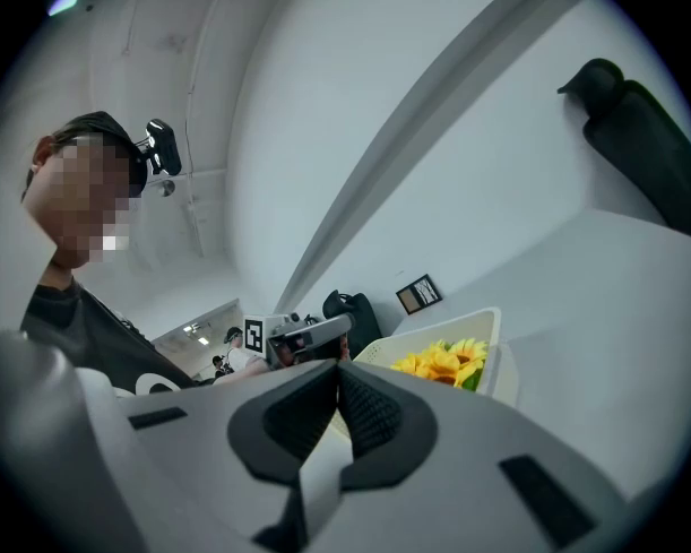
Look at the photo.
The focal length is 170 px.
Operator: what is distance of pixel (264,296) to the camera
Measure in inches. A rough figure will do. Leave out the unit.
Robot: 85
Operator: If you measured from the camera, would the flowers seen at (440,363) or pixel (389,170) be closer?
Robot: flowers seen at (440,363)
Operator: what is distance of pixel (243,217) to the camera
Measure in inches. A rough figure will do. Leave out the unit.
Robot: 66
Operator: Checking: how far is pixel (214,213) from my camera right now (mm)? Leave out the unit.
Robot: 1979
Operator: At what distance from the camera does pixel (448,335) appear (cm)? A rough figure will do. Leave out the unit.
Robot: 28
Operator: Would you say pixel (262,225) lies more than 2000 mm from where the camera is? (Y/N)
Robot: N
